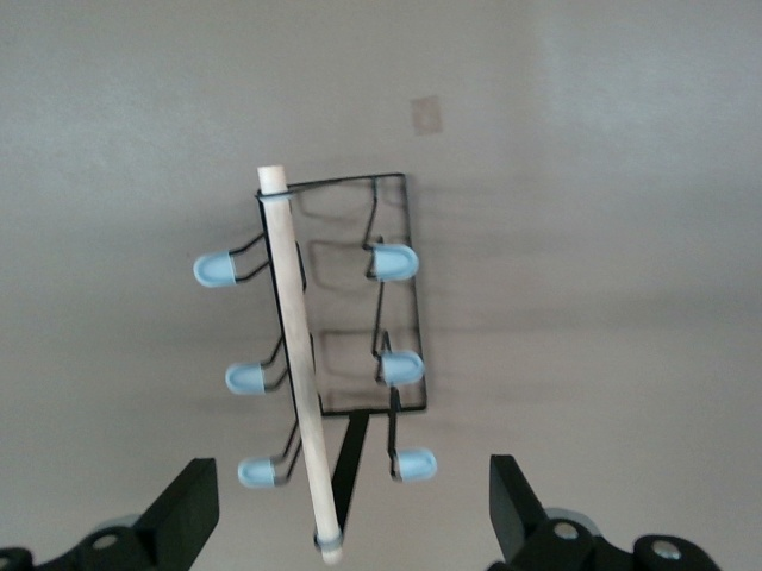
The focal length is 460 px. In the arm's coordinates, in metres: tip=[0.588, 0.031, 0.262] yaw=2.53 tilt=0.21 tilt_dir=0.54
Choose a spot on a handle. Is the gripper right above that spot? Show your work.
Handle: at (300, 358)
Where the gripper would land: (398, 276)
Error right in the picture ≈ -0.046 m
Error up in the picture ≈ -0.003 m
Picture right, in the arm's axes = (cos(yaw), sin(yaw)) = (cos(2.53), sin(2.53)) = (-0.819, 0.574)
Picture up, in the arm's axes = (-sin(yaw), cos(yaw)) = (-0.574, -0.819)
Move = error right · picture right + error up · picture up = -0.046 · (-0.819, 0.574) + (-0.003) · (-0.574, -0.819) = (0.039, -0.024) m
New position = tip + move = (0.588, 0.031) + (0.039, -0.024) = (0.627, 0.007) m
Length of the move = √(0.039² + (-0.024)²) = 0.046 m
Lined up (within 0.02 m)? 0.046 ≥ 0.02, so no
